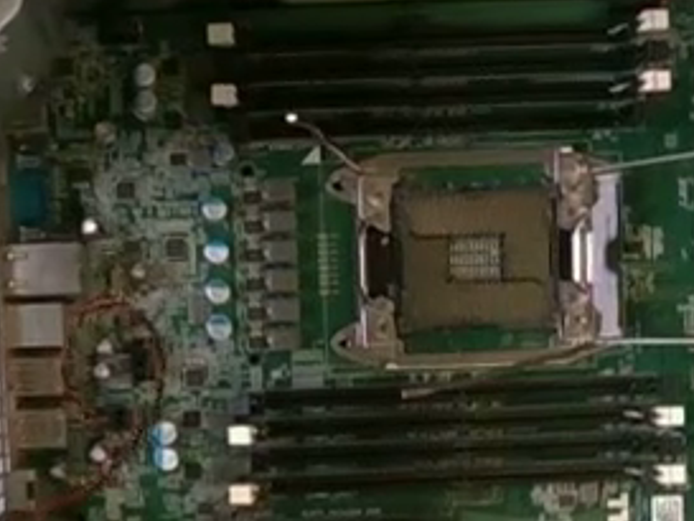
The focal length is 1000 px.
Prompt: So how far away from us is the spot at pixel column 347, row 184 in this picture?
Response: About 37 cm from the camera.

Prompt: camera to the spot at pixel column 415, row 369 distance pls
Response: Looks like 37 cm.

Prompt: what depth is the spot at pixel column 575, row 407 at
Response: Its depth is about 37 cm.

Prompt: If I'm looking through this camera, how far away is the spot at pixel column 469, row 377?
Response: The camera is 37 cm from the spot at pixel column 469, row 377.

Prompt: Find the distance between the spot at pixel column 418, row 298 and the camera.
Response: The depth is 37 cm.

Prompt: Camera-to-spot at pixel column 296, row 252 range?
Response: 36 cm from the camera.

